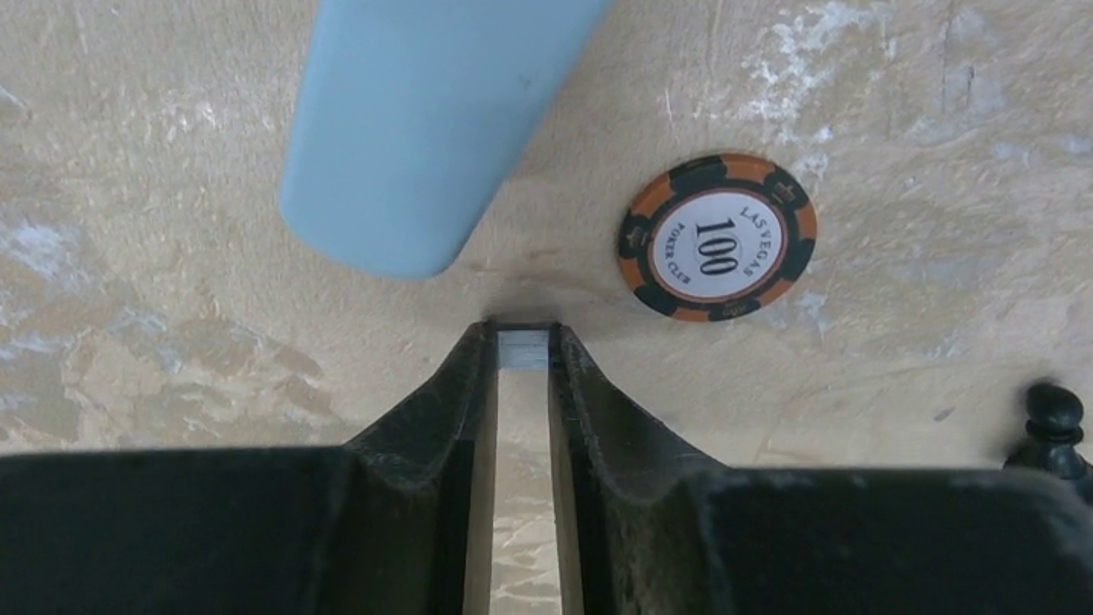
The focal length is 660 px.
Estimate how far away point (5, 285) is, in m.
0.147
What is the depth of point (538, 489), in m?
0.187
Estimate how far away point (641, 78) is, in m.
0.118
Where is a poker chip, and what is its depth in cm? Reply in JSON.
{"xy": [717, 238], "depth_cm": 13.4}
